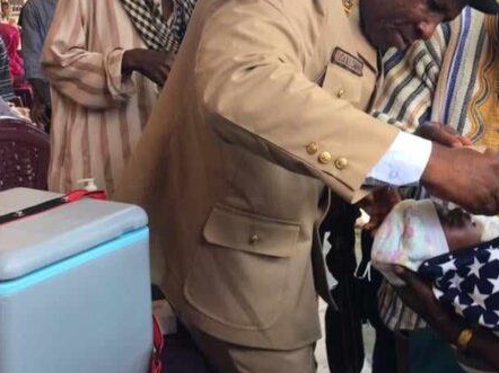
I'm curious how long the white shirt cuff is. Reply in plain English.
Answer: Somewhere around 0.11m.
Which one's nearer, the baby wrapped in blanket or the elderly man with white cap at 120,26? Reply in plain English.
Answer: It's the baby wrapped in blanket.
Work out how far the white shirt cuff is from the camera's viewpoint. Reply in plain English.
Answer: Estimated at 1.62m.
